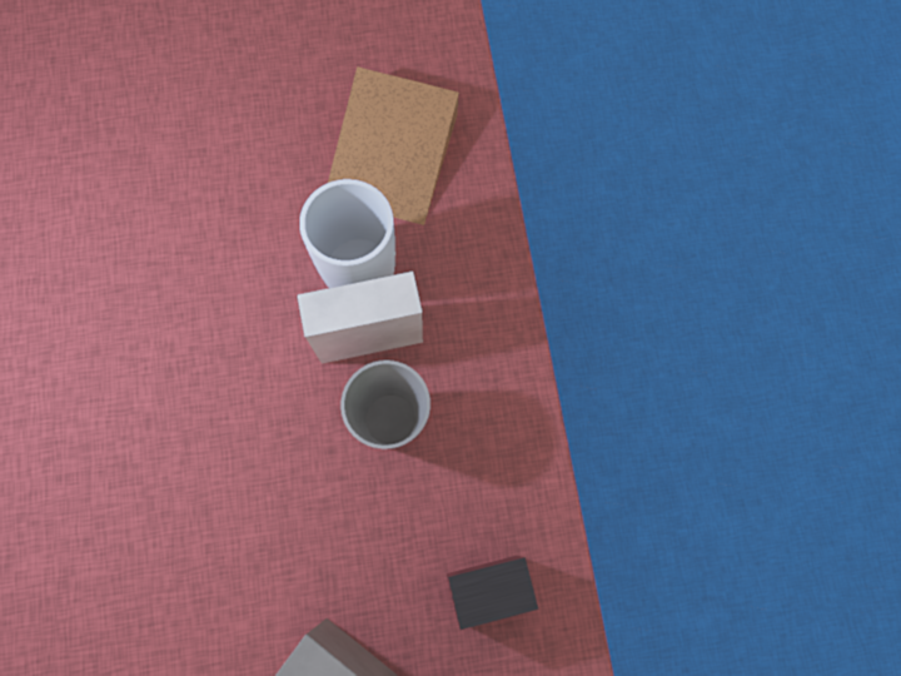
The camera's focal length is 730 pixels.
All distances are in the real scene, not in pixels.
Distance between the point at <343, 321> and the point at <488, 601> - 12.1 inches
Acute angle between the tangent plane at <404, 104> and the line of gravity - 72 degrees
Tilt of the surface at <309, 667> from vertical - 90 degrees
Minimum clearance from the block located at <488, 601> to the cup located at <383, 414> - 5.3 inches
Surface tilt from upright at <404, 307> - 90 degrees
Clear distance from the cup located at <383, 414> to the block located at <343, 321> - 1.5 inches
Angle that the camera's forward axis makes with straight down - 15 degrees
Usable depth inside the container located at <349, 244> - 5.2 inches
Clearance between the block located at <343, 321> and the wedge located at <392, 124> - 4.1 inches
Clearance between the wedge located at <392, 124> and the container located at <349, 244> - 1.5 inches
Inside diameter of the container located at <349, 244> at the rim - 3.3 inches
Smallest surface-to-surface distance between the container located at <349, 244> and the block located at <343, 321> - 0.4 inches
